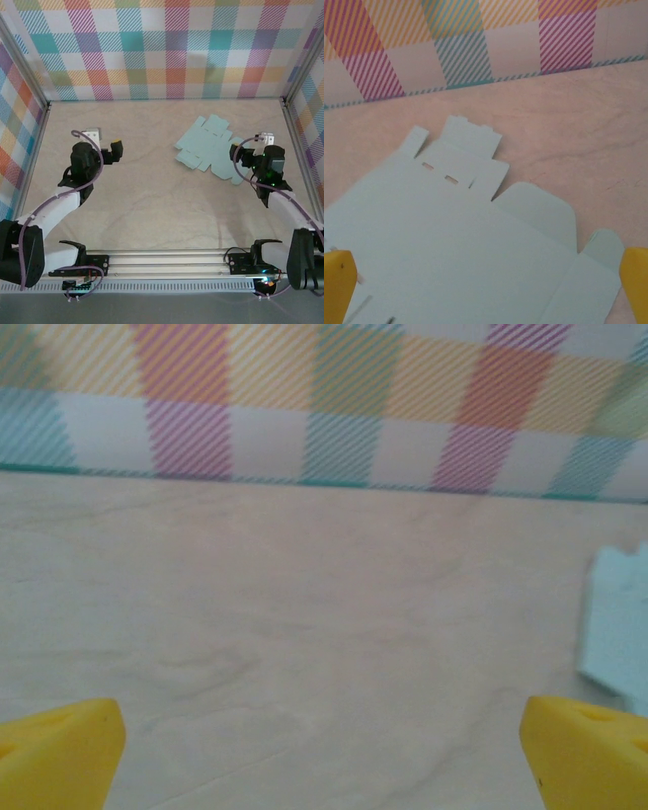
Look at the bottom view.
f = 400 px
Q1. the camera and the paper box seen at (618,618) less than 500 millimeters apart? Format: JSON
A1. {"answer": true}

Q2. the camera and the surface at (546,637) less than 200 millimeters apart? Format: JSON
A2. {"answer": false}

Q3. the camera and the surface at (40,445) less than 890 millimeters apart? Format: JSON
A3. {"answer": true}

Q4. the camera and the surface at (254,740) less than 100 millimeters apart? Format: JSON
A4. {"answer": false}

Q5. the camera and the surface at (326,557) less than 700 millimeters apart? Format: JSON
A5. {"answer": true}

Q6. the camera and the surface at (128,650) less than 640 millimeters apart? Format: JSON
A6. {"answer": true}

